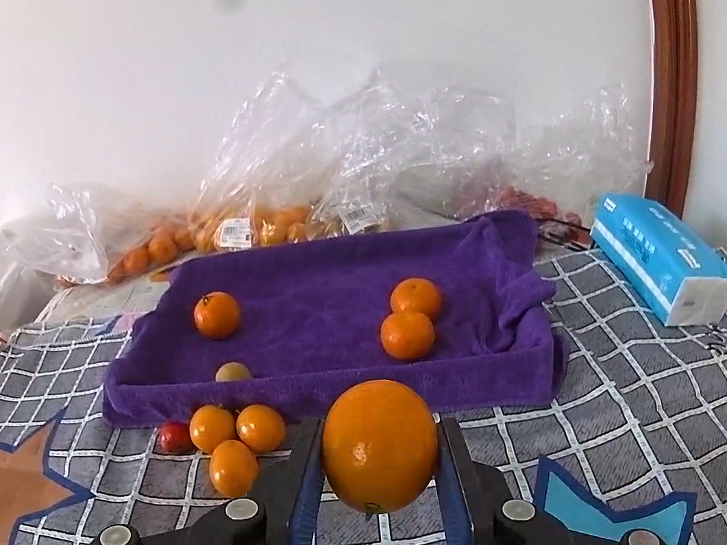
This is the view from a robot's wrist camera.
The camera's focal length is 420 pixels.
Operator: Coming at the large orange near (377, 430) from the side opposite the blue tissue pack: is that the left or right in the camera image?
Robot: left
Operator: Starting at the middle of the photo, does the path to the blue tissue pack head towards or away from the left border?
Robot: away from
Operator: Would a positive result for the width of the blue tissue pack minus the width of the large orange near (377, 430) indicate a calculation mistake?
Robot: no
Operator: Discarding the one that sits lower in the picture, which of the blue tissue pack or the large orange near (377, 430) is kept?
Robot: the blue tissue pack
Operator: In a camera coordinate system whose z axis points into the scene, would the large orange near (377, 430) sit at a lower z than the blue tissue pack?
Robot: yes
